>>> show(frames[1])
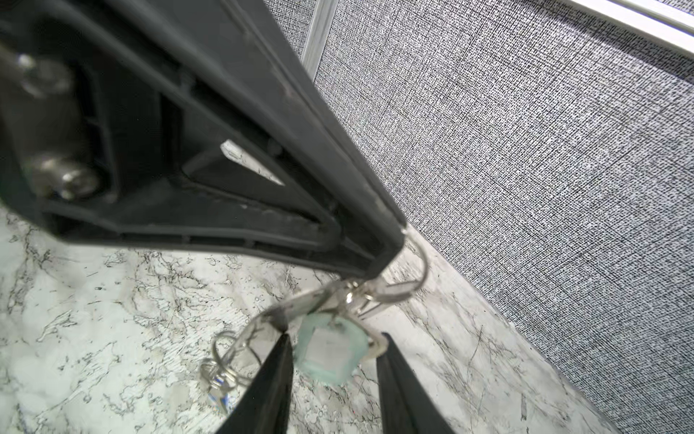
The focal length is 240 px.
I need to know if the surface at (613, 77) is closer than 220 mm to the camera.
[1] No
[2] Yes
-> 1
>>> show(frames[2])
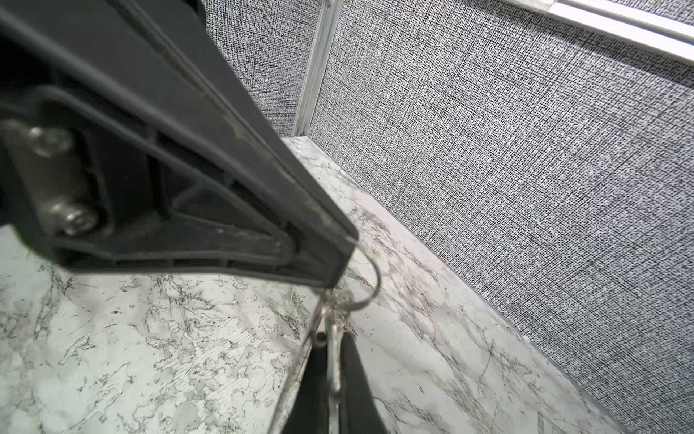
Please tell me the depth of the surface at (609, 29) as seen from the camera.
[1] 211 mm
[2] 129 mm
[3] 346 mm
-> 3
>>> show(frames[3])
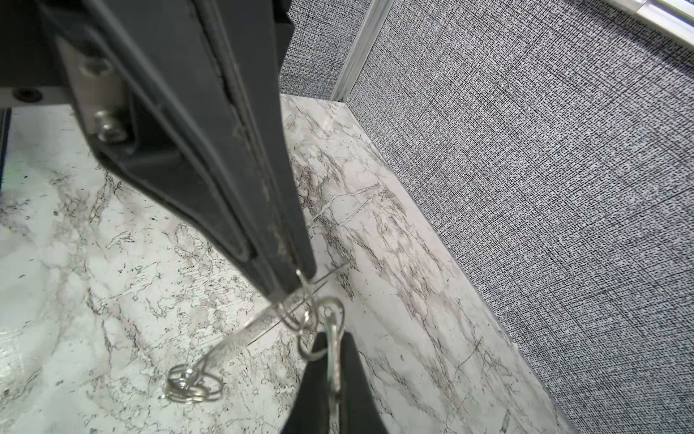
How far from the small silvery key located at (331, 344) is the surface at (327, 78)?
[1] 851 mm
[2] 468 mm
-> 1
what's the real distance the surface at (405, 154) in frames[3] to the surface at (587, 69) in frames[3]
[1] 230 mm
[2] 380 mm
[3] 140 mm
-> 2
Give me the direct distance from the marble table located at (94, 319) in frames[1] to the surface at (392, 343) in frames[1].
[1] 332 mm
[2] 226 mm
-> 1
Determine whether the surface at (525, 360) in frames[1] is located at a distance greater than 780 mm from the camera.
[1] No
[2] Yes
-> 1
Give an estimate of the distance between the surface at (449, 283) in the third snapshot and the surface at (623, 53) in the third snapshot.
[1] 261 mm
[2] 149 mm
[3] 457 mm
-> 3
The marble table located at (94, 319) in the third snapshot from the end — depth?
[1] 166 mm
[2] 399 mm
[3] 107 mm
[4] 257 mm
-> 4
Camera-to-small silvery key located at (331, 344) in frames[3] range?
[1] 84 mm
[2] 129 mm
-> 1
